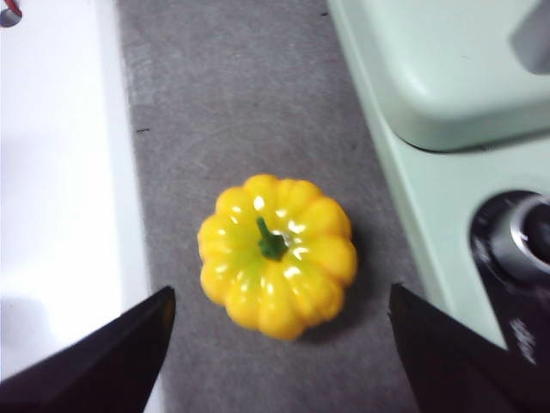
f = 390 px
Projected onto the approach axis, the distance from the fingertips to the pumpkin at (x=277, y=254) comes to fifty-five millimetres.
